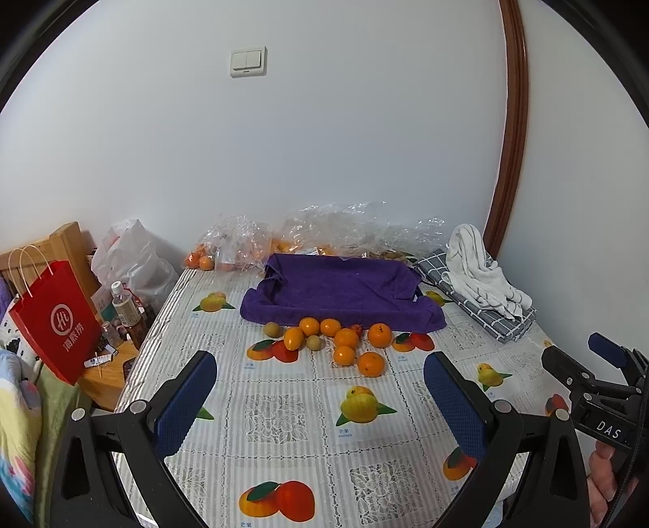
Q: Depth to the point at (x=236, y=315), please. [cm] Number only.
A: 45.2
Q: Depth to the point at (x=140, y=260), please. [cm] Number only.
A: 52.2
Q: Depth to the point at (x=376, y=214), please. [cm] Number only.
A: 61.2
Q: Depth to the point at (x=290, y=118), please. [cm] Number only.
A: 51.6
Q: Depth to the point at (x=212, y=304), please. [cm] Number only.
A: 47.2
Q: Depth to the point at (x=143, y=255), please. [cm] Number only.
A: 52.5
